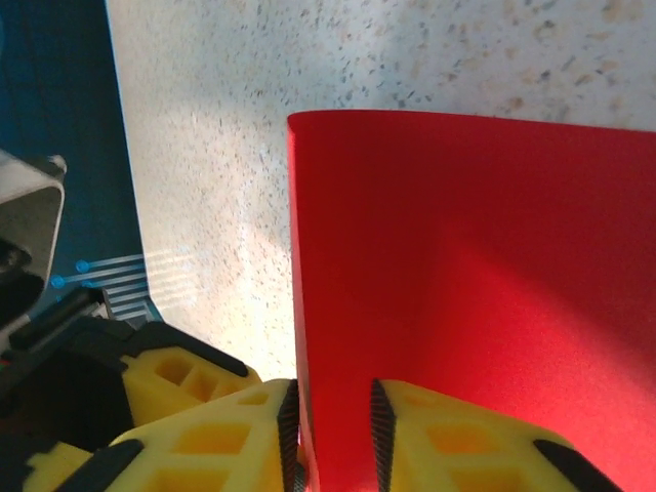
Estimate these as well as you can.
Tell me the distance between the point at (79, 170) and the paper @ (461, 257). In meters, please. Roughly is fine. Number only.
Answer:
0.69
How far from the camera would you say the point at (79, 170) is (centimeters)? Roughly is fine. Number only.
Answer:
63
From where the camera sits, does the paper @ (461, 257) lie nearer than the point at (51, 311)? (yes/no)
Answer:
yes
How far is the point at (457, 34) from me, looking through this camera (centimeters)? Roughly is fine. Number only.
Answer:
11
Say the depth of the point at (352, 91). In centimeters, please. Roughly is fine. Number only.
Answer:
15
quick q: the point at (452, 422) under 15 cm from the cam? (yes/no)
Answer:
yes
